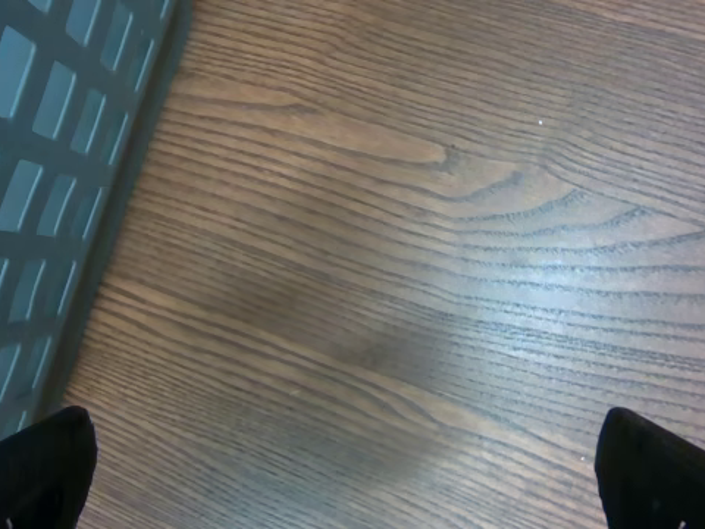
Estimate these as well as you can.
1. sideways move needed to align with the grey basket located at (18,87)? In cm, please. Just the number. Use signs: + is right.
-10.1
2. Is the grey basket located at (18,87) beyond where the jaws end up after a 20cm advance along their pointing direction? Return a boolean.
False
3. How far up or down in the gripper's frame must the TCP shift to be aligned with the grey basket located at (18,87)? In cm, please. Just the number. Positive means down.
-5.7
